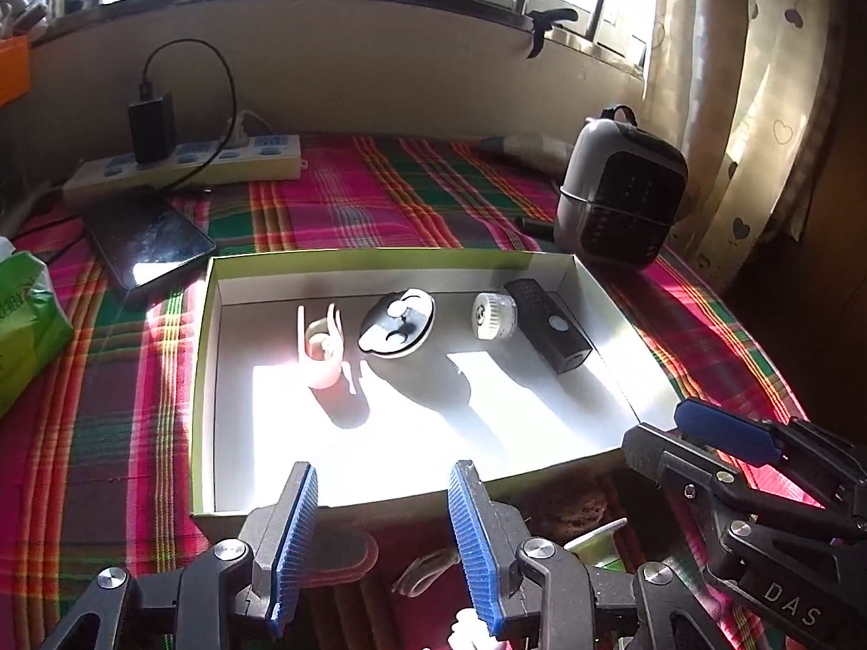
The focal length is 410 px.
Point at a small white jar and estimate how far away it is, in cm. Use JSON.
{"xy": [494, 315], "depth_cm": 22.0}
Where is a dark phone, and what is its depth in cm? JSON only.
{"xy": [145, 239], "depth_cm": 25.5}
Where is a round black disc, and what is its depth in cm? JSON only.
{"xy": [397, 322], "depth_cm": 21.4}
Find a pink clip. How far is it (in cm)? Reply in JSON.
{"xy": [321, 347], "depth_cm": 20.4}
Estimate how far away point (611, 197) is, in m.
0.270
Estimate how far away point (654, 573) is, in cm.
6.3
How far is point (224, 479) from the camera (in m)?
0.161
